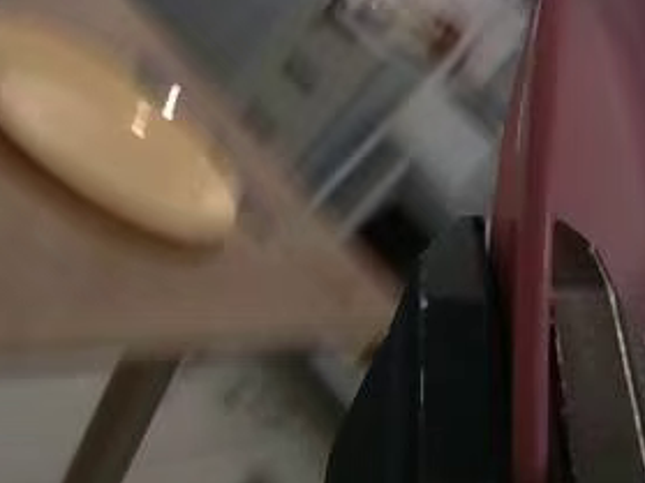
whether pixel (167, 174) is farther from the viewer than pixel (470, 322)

Yes.

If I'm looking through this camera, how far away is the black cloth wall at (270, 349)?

I can't answer that: there isn't a black cloth wall in the photo.

